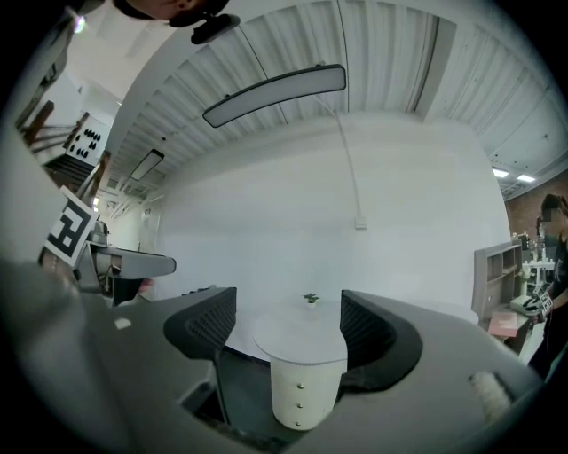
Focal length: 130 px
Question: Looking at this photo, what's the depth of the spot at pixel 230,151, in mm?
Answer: 1537

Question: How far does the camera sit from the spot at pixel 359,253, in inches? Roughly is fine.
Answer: 34

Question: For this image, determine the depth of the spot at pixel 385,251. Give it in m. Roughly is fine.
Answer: 0.81

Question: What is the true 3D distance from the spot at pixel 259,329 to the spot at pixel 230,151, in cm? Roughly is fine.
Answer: 187

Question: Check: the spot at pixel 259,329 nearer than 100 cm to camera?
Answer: Yes.

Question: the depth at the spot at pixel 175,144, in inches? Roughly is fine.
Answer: 57

